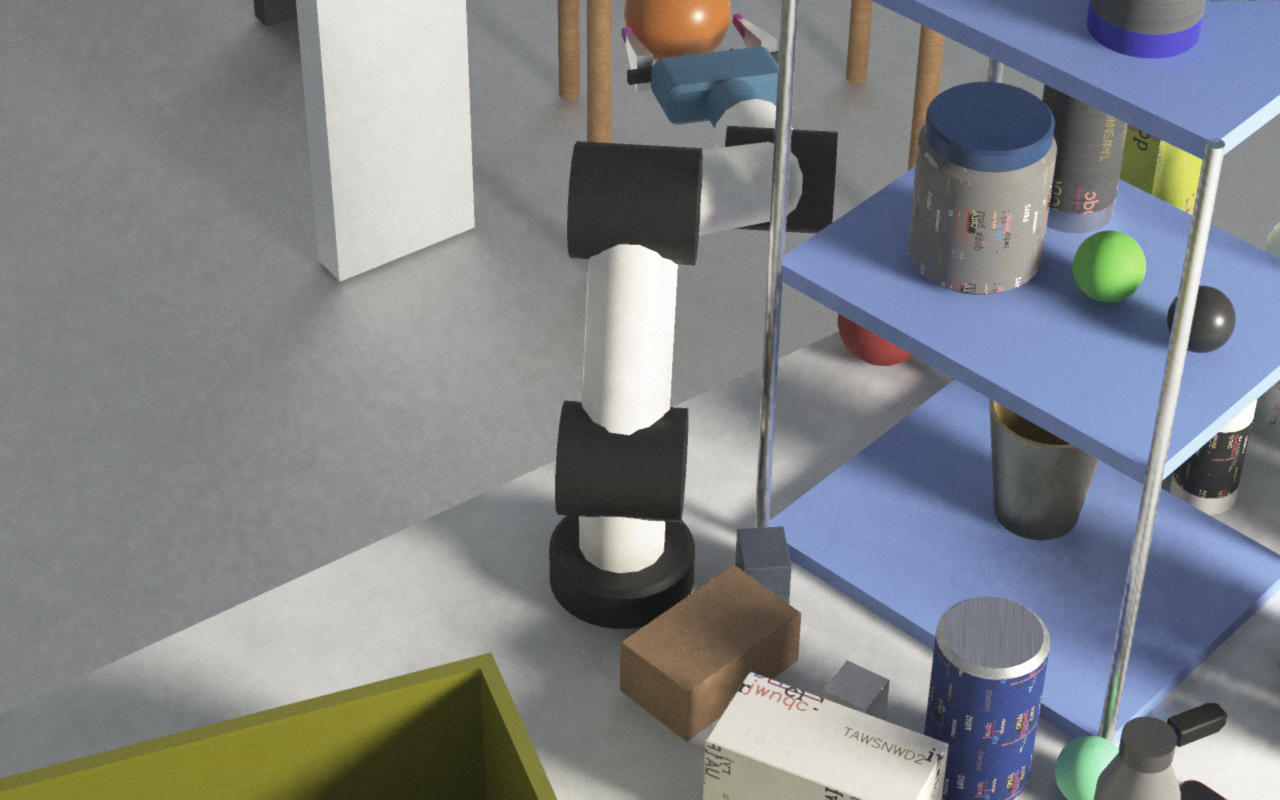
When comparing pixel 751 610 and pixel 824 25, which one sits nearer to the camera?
pixel 751 610

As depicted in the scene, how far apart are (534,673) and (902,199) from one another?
0.378 meters

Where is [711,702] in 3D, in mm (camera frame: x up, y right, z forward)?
(-186, 44, 1633)

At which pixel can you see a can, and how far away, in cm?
(987, 696), 152.8 cm

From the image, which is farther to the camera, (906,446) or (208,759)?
(906,446)

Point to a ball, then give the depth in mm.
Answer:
(1109,266), 1561 mm

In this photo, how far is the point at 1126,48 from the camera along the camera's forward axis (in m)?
1.387

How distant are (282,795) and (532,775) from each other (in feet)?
0.536

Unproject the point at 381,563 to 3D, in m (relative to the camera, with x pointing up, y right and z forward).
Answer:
(-0.108, -0.170, 1.752)

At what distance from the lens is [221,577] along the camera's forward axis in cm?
278.7

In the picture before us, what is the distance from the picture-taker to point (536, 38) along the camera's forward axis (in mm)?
3568

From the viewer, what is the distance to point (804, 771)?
1.518 metres

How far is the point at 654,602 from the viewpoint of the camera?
1695mm

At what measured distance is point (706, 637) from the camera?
1.642 metres

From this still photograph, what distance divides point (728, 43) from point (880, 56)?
20.4 cm

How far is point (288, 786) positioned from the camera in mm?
1523

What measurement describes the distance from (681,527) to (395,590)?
0.626 feet

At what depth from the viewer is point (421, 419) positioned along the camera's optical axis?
2.980 m

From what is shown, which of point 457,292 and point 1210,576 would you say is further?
point 457,292
